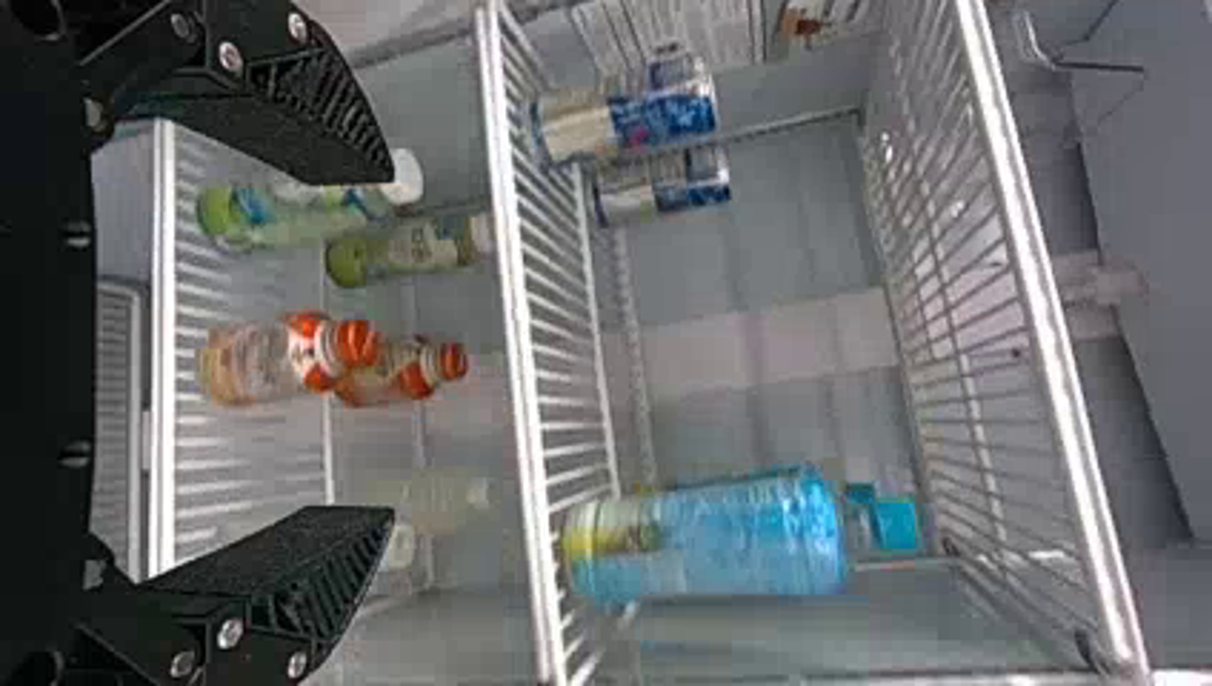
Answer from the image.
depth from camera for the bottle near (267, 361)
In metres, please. 0.456
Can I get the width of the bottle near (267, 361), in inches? 2.3
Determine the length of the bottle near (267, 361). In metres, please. 0.138
